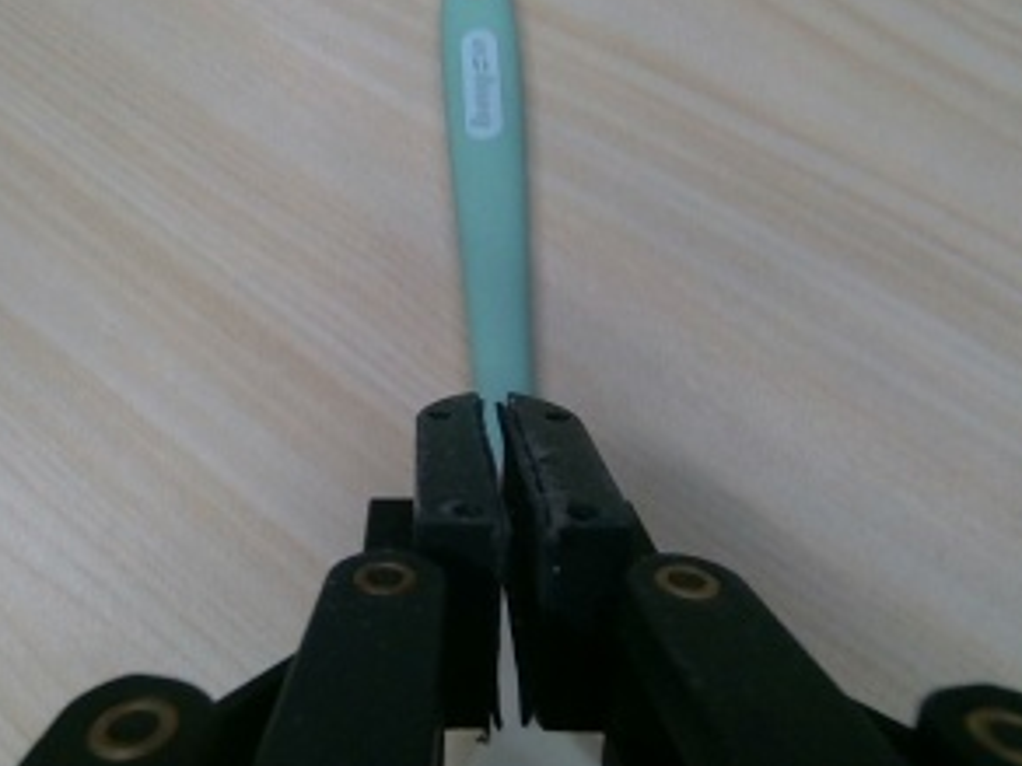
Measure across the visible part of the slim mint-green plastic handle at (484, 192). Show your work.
True size ≈ 1.4 cm
Edge pixels: (455, 195), (525, 190)
Apparent size = √((525 - 455)² + (195 - 190)²) = 70 px
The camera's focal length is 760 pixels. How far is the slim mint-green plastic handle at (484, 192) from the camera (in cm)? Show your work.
Depth = focal length · true size / apparent size = 760 · 1.4 / 70 = 15.2 cm
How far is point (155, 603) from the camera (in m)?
0.14
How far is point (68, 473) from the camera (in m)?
0.15
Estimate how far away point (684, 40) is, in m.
0.16
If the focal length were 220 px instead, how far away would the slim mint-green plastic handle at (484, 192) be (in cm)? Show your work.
Depth = focal length · true size / apparent size = 220 · 1.4 / 70 = 4.4 cm
